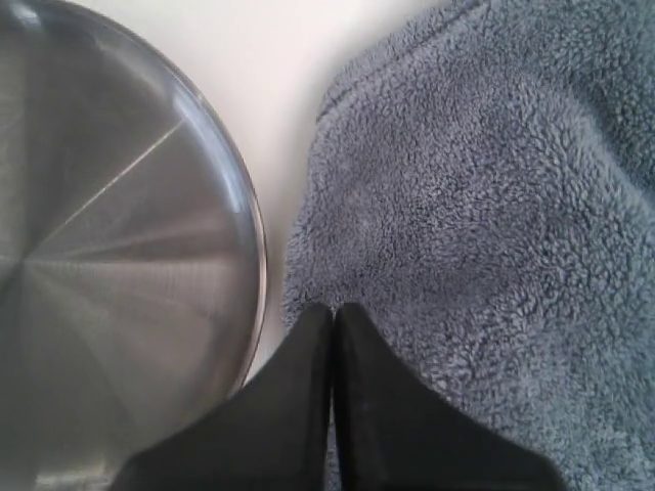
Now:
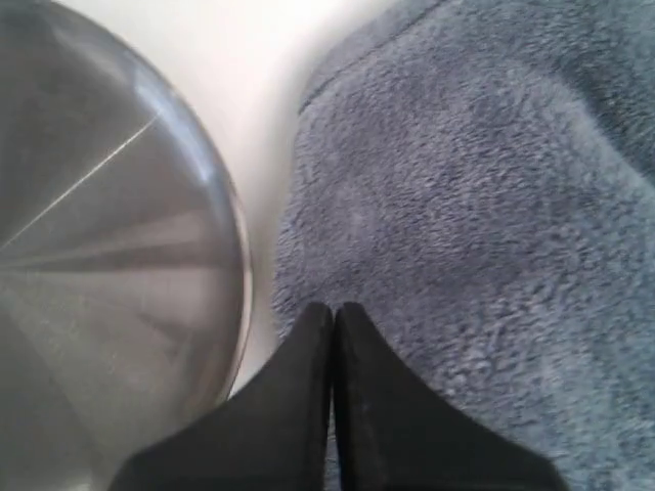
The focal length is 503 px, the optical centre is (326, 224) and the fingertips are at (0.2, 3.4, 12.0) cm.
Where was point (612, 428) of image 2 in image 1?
[585, 437]
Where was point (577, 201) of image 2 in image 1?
[571, 217]
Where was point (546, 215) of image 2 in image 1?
[540, 230]
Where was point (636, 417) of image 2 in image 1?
[609, 428]
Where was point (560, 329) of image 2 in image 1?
[539, 342]
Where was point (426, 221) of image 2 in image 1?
[429, 229]
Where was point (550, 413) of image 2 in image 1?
[525, 420]
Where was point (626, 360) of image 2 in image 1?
[602, 374]
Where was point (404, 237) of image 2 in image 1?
[408, 244]
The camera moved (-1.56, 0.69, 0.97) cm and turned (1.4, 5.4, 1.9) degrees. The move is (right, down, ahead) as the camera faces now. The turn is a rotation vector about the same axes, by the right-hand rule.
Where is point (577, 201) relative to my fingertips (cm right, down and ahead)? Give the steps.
Same point in image 1: (571, 217)
Lens distortion: small
Without the rotation = (571, 217) rotated by (-1.4, -5.4, -1.9) degrees = (515, 222)
Shift in x = 515 - 577 = -62 px
Pixels from centre = 515 - 326 = 189 px
Depth = (focal length * move right - pixels from centre * move ahead) / shift = (503 * (-1.56) - 189 * 0.97) / (-62) = (-784.68 - 183.33) / (-62) = -968.01 / (-62) = 15.6 cm
Right of the camera = (x - centre x) * depth / focal length = (577 - 326) * 15.6 / 503 = 7.8 cm
Down from the camera = (y - centre y) * depth / focal length = (201 - 224) * 15.6 / 503 = -0.7 cm
Offset = (right, down, depth) - fingertips = (7.8, -0.7, 15.6) - (0.2, 3.4, 12.0) = (7.6, -4.1, 3.6) cm
Between the fingers? no
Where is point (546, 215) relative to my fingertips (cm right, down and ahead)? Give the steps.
Same point in image 1: (540, 230)
Lens distortion: small
Without the rotation = (540, 230) rotated by (-1.4, -5.4, -1.9) degrees = (486, 236)
Shift in x = 486 - 546 = -60 px
Pixels from centre = 486 - 326 = 160 px
Depth = (focal length * move right - pixels from centre * move ahead) / shift = (503 * (-1.56) - 160 * 0.97) / (-60) = (-784.68 - 155.2) / (-60) = -939.88 / (-60) = 15.7 cm
Right of the camera = (x - centre x) * depth / focal length = (546 - 326) * 15.7 / 503 = 6.9 cm
Down from the camera = (y - centre y) * depth / focal length = (215 - 224) * 15.7 / 503 = -0.3 cm
Offset = (right, down, depth) - fingertips = (6.9, -0.3, 15.7) - (0.2, 3.4, 12.0) = (6.7, -3.7, 3.7) cm
Between the fingers? no
